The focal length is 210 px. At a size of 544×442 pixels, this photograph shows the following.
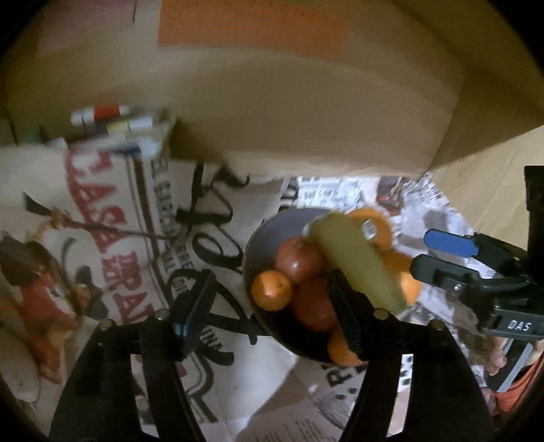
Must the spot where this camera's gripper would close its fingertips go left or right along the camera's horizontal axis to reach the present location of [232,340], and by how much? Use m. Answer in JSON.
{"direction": "left", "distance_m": 0.033}

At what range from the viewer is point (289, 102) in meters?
0.223

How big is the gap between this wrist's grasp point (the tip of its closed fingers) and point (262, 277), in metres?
0.030

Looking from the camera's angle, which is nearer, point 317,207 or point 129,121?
point 129,121

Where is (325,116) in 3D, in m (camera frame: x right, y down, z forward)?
(0.070, -0.136, 0.246)

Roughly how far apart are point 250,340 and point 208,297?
0.275 feet

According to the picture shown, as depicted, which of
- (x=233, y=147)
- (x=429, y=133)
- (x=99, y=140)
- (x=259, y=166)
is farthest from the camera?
(x=429, y=133)

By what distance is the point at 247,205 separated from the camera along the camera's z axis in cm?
24.3

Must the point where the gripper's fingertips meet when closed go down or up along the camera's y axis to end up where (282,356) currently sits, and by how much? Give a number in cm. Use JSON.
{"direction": "down", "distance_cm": 8.1}

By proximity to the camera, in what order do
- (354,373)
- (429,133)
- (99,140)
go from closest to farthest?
(99,140) < (354,373) < (429,133)

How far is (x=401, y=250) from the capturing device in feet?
0.860

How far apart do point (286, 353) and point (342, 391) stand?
6.5 centimetres

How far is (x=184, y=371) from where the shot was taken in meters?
0.125

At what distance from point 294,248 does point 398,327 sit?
4.69 inches

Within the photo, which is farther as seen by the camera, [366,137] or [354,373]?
[366,137]

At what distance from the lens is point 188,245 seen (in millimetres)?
205

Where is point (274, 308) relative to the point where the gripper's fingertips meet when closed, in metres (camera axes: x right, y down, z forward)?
(0.002, 0.034, 0.022)

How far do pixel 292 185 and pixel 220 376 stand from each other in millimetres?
240

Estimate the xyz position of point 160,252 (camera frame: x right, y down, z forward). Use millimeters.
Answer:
(-98, 29, 165)

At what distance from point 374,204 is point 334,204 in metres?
0.088

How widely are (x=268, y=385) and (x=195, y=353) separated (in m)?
0.065

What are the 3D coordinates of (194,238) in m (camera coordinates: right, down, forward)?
(-0.081, 0.019, 0.209)

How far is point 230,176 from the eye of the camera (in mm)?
186

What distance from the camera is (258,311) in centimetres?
15.7

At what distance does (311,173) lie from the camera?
309 millimetres

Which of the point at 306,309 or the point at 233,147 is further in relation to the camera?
the point at 233,147

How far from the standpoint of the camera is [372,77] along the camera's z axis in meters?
0.211
